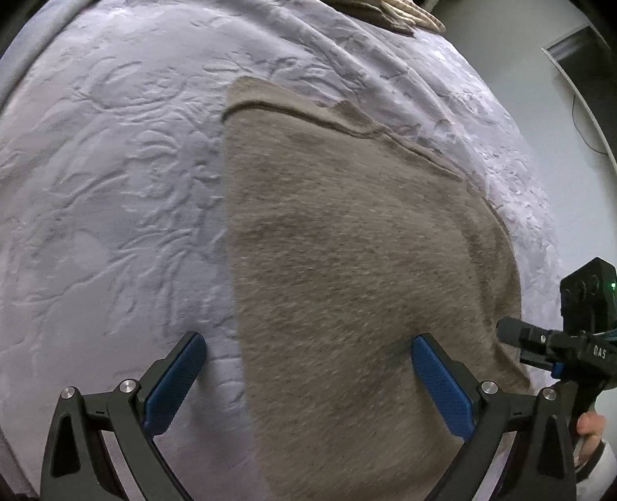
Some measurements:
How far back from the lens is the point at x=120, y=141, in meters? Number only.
0.105

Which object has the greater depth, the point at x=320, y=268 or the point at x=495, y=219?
point at x=495, y=219

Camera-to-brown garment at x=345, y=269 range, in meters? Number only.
0.107

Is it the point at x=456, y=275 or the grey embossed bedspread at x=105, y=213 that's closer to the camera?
grey embossed bedspread at x=105, y=213

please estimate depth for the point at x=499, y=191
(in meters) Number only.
0.234

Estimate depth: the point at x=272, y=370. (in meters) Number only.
0.091

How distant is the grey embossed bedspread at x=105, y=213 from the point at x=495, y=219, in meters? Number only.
0.275

